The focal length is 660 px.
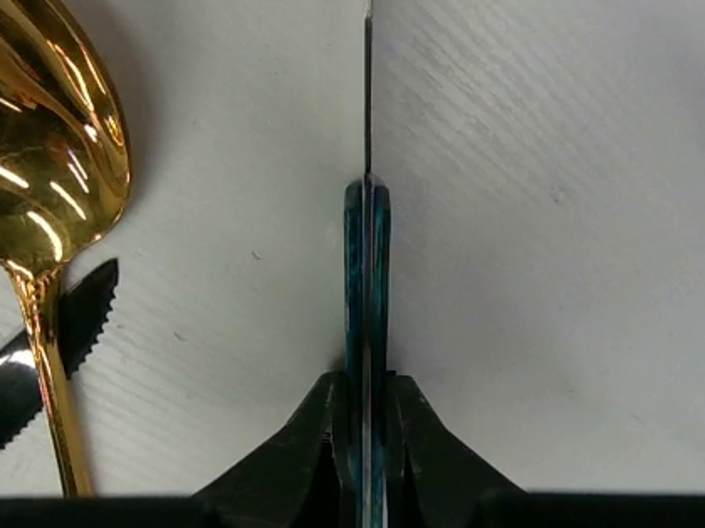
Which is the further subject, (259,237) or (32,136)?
(259,237)

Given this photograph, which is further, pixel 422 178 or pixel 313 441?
pixel 422 178

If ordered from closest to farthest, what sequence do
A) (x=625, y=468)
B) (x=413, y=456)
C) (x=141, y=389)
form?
(x=413, y=456) → (x=141, y=389) → (x=625, y=468)

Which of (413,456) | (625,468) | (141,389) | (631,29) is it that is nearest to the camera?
(413,456)

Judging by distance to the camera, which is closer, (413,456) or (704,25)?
(413,456)

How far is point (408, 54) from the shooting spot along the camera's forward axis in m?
0.112

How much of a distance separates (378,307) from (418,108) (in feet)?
0.133

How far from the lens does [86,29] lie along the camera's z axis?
0.347 ft

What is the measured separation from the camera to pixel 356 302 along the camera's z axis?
133 millimetres

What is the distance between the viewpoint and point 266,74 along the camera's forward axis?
11.2 cm

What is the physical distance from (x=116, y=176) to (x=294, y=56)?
0.116 ft

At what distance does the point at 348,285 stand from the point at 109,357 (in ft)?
0.174

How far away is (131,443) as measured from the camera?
15.2 cm

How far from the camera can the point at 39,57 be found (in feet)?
0.321

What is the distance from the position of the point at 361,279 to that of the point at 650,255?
0.061 m

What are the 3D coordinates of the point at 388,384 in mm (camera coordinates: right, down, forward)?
(8, 26, 140)

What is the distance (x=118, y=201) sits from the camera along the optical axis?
0.112 meters

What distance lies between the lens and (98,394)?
14.4cm

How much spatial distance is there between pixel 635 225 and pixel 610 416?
0.054 meters

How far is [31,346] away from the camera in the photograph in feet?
0.430

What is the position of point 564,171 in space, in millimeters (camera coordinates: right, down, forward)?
(40, -17, 125)

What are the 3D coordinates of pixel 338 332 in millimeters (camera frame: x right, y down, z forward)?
(-3, 15, 140)

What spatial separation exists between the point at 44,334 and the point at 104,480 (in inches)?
1.89
